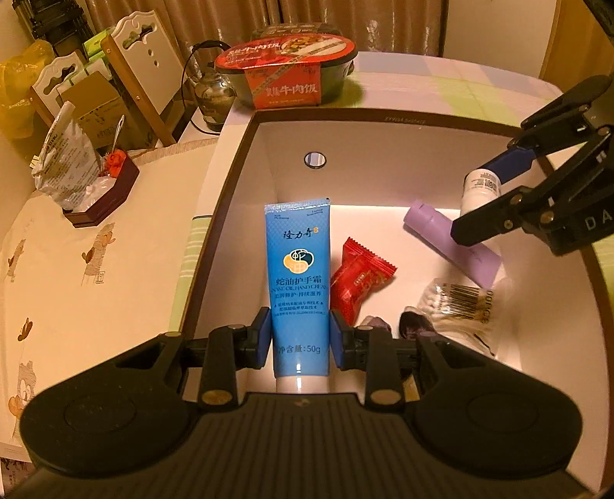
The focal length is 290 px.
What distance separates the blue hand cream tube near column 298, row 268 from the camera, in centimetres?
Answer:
~15.1 centimetres.
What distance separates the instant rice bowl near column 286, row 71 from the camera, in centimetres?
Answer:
~32.4 centimetres.
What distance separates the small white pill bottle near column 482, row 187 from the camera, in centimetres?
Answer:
~14.7 centimetres.
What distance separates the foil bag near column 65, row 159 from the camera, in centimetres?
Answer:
~64.3 centimetres.
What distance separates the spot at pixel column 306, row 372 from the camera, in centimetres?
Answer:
~13.0 centimetres.
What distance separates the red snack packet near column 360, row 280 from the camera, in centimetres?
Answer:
~21.9 centimetres.
